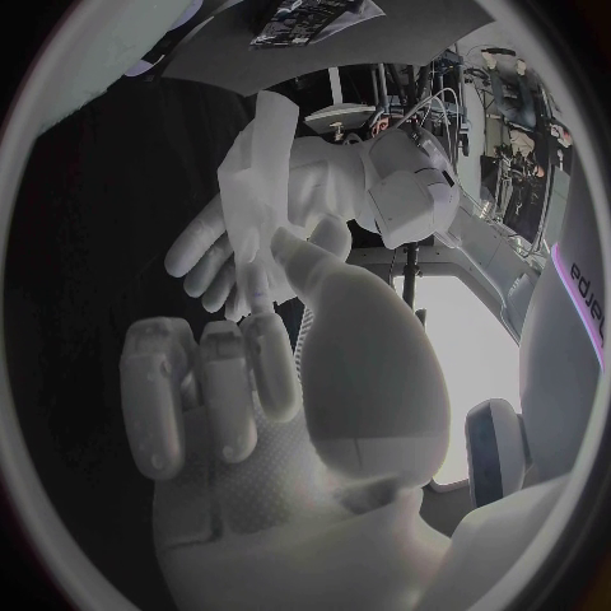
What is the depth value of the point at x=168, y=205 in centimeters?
It's about 46.0 centimeters away.
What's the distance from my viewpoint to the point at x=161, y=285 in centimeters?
Estimated at 45.8 centimeters.
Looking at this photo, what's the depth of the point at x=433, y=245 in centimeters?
234.7 centimeters.
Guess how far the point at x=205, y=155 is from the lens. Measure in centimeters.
59.3 centimeters.
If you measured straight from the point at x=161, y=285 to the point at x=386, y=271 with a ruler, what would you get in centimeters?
About 262.4 centimeters apart.
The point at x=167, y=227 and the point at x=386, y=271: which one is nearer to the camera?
the point at x=167, y=227
